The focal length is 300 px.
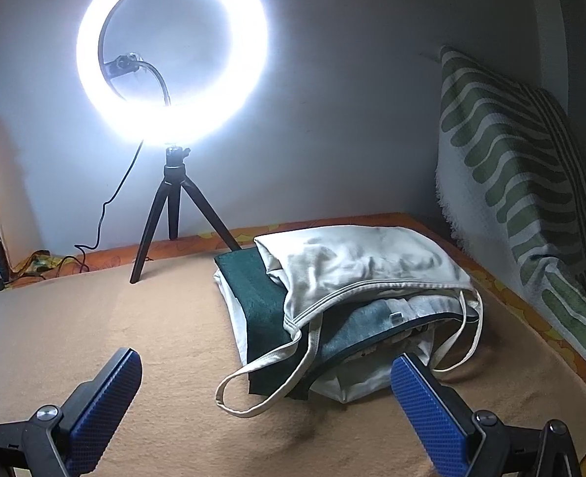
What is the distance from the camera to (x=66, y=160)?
44.0 centimetres

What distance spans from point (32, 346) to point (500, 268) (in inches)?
31.10

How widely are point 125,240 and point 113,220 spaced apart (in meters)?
0.05

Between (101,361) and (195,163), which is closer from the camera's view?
(101,361)

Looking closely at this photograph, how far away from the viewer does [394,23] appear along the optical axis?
1.752 ft

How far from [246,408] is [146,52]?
1.660 feet

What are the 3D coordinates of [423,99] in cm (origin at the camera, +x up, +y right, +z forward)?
(32.9, 31.3, 61.7)

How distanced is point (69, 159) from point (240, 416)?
53.4cm

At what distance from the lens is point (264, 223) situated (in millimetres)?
624

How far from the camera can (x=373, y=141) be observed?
62.1cm

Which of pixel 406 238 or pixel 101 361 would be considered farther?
pixel 406 238

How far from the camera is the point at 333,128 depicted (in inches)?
23.07

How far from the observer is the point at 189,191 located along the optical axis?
1.451 ft

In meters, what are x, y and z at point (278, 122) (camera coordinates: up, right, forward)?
(0.222, -0.024, 0.550)

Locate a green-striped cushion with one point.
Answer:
(522,177)

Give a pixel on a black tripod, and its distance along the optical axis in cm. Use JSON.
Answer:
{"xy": [173, 196], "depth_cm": 47.1}

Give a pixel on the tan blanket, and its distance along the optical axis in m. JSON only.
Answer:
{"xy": [183, 403], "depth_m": 0.230}

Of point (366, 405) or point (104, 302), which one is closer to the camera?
point (366, 405)

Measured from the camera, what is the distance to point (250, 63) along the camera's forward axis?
1.122ft

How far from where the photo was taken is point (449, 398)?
76 mm
